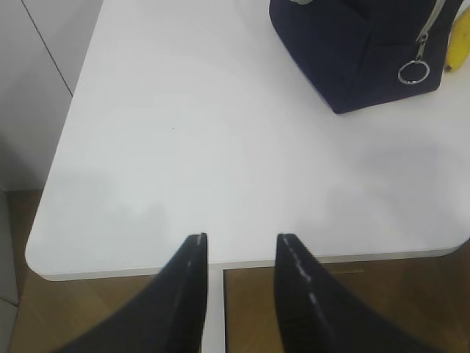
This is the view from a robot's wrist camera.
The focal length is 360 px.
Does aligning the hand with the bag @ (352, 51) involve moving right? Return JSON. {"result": true}
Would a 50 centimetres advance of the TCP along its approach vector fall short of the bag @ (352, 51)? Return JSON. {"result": false}
